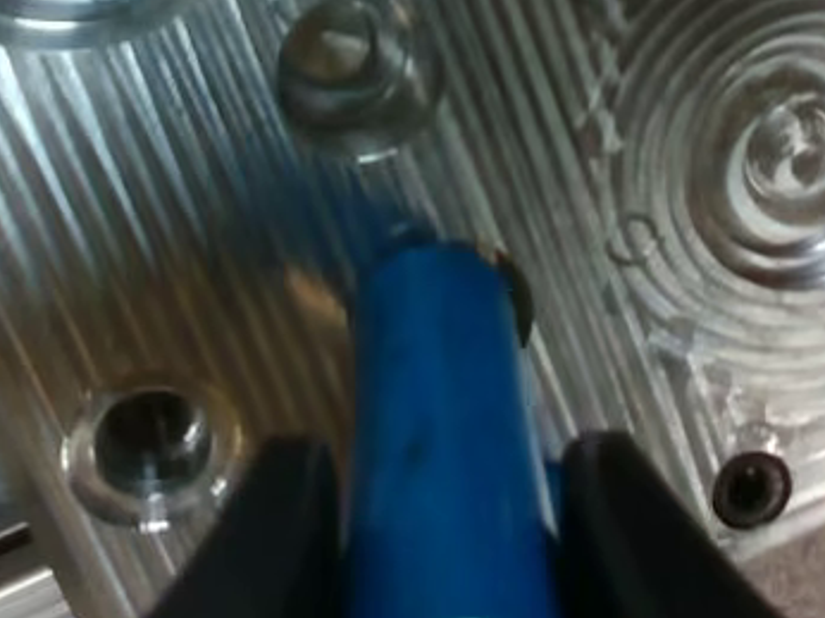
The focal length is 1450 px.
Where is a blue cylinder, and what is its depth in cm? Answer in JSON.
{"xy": [447, 552], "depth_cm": 9.4}
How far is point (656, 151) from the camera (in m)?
0.165
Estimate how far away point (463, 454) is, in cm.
10.7
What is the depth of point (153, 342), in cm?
15.8
